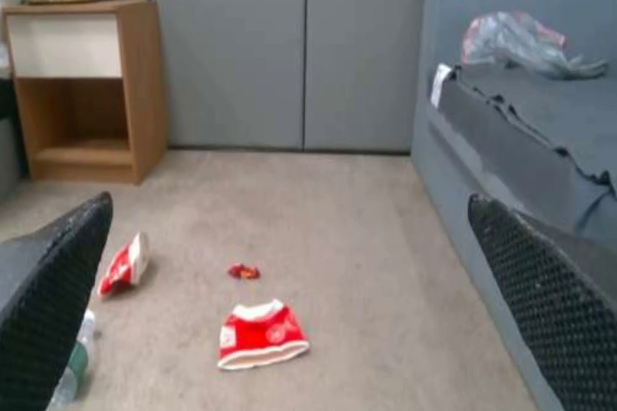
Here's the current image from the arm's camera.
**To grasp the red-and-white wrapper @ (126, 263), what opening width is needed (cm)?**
7 cm

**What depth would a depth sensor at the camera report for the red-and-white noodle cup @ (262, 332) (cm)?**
75 cm

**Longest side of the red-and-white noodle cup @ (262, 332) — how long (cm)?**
16 cm

